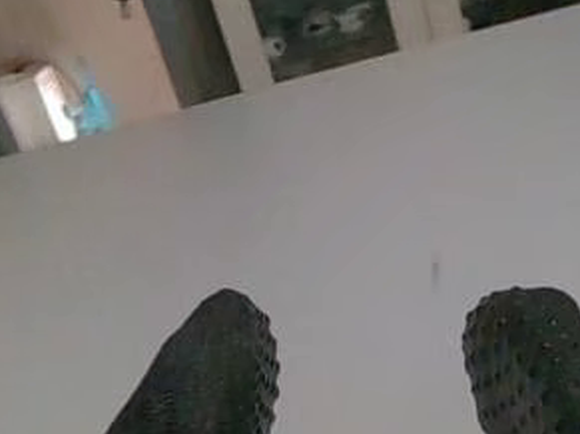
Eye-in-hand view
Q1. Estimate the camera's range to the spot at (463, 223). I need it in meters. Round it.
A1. 0.36 m from the camera.

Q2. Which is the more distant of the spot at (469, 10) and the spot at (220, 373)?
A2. That would be the spot at (469, 10).

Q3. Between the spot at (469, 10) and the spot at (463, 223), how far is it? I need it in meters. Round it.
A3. roughly 0.96 m

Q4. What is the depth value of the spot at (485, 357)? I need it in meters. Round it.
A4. Somewhere near 0.10 m.

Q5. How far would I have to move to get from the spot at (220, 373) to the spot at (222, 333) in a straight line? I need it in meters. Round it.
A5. Approximately 0.01 m.

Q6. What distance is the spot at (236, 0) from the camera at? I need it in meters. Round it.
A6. Looks like 1.19 m.

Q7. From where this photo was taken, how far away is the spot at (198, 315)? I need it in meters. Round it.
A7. I'd say 0.10 m.

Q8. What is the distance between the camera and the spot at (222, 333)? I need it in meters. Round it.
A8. Close to 0.09 m.

